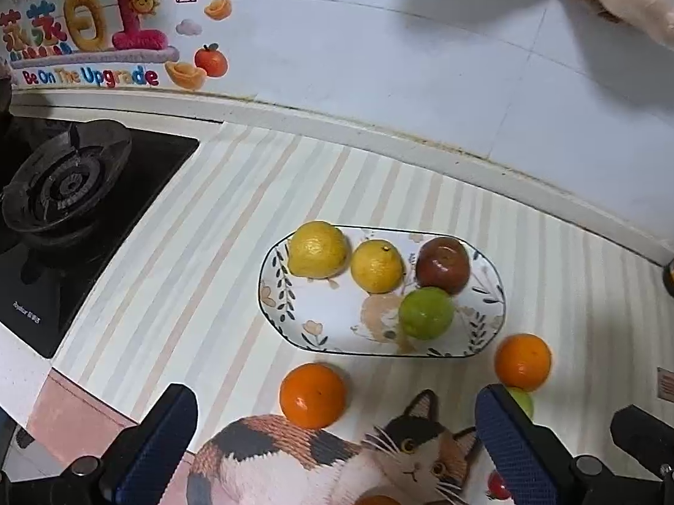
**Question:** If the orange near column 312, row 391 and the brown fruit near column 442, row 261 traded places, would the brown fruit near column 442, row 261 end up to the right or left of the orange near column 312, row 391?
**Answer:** left

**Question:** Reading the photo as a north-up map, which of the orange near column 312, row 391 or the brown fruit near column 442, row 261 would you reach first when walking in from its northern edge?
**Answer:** the brown fruit

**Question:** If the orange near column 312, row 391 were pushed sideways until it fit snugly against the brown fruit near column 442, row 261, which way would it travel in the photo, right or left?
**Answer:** right

